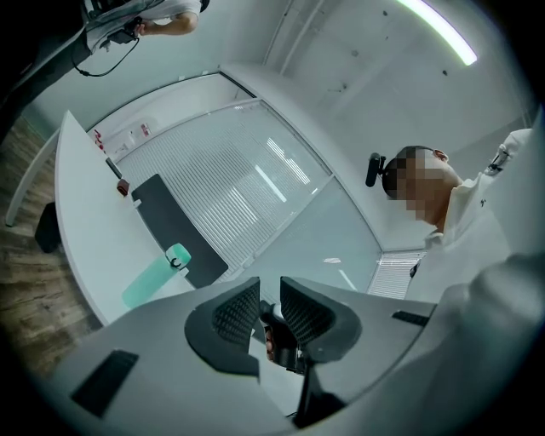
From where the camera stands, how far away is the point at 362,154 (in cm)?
158.0

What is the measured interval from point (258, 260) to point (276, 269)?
15.0cm

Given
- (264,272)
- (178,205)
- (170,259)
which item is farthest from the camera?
(264,272)

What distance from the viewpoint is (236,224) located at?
853 mm

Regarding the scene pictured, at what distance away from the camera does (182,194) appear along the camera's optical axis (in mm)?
763

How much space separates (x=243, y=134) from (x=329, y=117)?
59.15 inches

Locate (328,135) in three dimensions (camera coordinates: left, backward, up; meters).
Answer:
(-0.756, -1.489, 1.076)

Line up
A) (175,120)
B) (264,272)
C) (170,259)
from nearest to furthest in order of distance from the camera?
(170,259)
(264,272)
(175,120)

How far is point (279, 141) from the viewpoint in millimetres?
1177

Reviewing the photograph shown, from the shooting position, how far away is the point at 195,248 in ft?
2.301

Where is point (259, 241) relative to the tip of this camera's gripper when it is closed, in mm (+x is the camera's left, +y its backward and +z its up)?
(97, -772, -127)

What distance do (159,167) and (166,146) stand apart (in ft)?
0.639

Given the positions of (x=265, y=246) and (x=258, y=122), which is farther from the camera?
(x=258, y=122)

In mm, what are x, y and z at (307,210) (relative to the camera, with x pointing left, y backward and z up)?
(-311, -1091, 42)

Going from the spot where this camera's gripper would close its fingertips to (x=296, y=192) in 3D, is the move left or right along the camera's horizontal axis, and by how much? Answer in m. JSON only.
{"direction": "right", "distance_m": 0.207}

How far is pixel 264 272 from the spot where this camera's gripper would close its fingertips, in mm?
810

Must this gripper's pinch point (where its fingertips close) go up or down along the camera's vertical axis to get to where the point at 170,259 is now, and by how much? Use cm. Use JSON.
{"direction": "down", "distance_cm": 5.4}

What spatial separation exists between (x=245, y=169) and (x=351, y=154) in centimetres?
154.5

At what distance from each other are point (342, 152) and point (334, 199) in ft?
2.639

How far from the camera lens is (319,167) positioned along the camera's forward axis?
1287mm

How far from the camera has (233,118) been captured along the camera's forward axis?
1.053 meters

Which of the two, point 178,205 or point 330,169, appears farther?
point 330,169

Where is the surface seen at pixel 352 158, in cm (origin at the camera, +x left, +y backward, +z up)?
(-113.1, -156.2, 80.4)

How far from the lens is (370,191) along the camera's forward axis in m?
1.524

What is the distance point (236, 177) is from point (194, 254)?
23.87 inches

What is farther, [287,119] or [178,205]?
[287,119]

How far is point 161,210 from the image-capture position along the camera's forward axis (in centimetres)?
66.6
